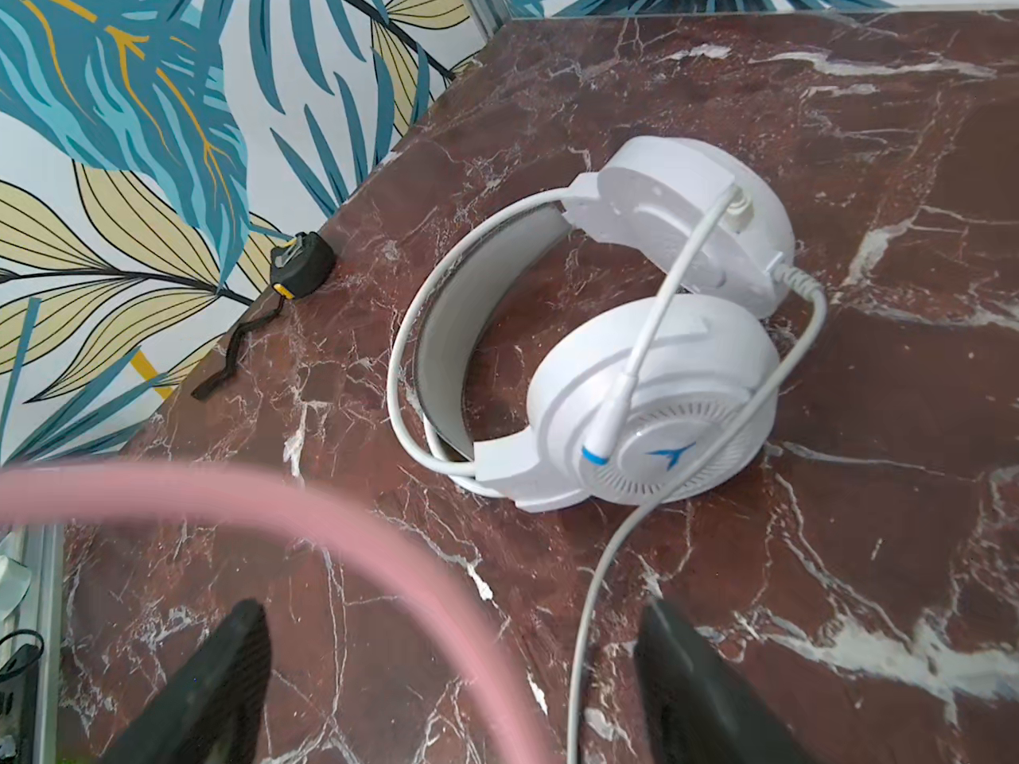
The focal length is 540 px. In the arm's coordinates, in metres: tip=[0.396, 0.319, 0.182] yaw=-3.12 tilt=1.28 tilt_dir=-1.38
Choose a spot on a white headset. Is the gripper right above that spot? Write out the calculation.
White headset: at (648, 380)
Going straight down, the gripper lands at: (664, 750)
Gap right in the picture ≈ 0.041 m (measured in the arm's xy plane; from this camera angle, the point appears left of the landing spot)
Gap up in the picture ≈ 0.082 m
Picture right, in the arm's axes = (cos(yaw), sin(yaw)) = (cos(-3.12), sin(-3.12)) = (-1.000, -0.022)
Picture up, in the arm's axes = (-sin(yaw), cos(yaw)) = (0.022, -1.000)
Move = gap right × picture right + gap up × picture up = 0.041 × (-1.000, -0.022) + 0.082 × (0.022, -1.000) = (-0.039, -0.083) m
New position = tip + move = (0.396, 0.319) + (-0.039, -0.083) = (0.357, 0.236) m
Length of the move = √((-0.039)² + (-0.083)²) = 0.092 m
Lined up (within 0.02 m)? 0.092 ≥ 0.02, so no
